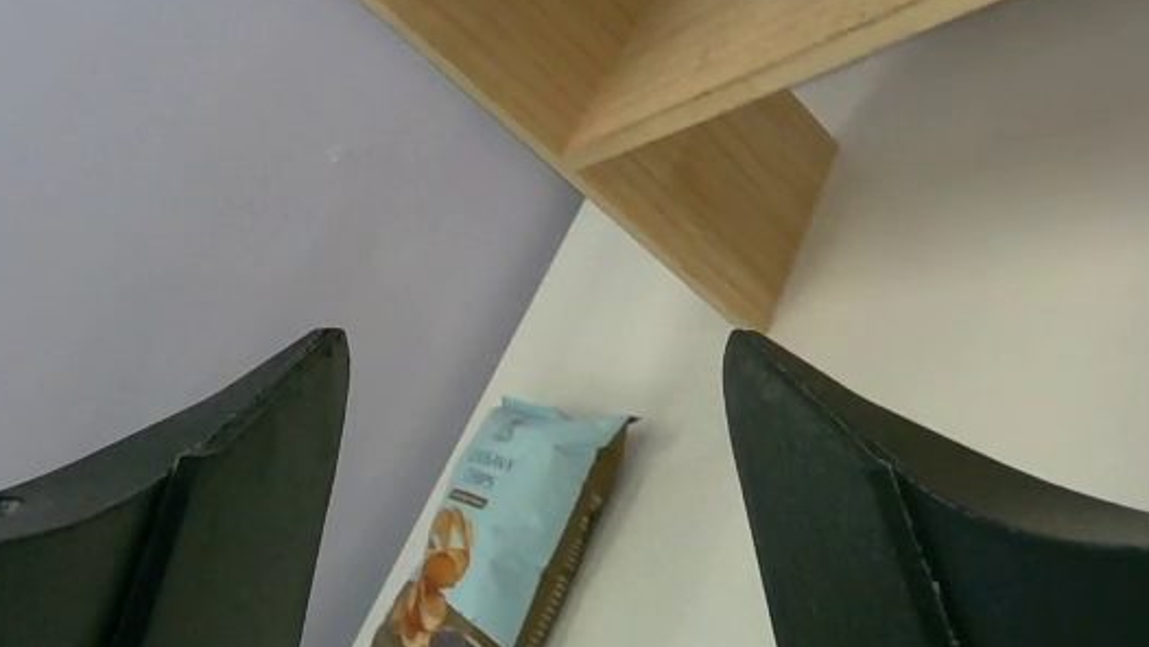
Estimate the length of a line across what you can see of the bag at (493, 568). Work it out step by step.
Real span ≈ 11.0 cm
Endpoints: (429, 540), (563, 600)
Span in the image = √((563 - 429)² + (600 - 540)²) = 147 px
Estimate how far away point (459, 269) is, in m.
1.004
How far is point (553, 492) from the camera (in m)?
0.614
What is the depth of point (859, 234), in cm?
62.9
